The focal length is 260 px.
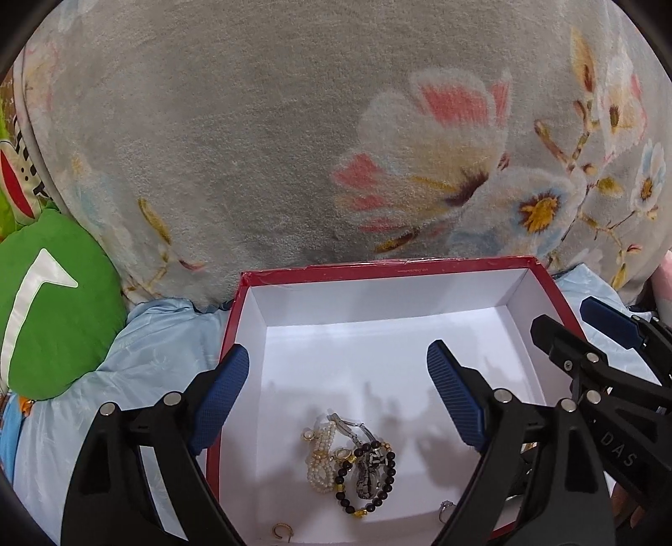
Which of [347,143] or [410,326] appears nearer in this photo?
[347,143]

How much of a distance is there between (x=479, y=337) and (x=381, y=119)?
0.26m

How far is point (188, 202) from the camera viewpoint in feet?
0.79

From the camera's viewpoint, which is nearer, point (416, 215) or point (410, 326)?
point (416, 215)

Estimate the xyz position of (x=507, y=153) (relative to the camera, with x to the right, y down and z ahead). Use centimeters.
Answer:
(17.6, -12.3, 20.2)

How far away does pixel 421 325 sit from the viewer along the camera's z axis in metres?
0.29

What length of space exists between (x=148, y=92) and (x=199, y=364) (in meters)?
0.30

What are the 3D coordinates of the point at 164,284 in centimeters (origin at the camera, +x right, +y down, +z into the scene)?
(-26.0, 1.7, 33.2)

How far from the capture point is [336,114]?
0.603 feet

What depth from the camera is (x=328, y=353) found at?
26.7 cm

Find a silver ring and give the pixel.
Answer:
(445,504)

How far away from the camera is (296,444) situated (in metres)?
0.20

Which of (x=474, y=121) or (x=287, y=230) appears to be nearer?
(x=474, y=121)

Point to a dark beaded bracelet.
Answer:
(370, 473)

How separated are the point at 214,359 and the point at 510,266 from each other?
0.36m

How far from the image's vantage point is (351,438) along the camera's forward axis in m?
0.20

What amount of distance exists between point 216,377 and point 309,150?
194 millimetres

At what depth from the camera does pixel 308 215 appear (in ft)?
0.87

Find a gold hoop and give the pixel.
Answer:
(282,530)

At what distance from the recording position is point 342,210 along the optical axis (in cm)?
25.9

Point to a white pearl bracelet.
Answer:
[321, 458]
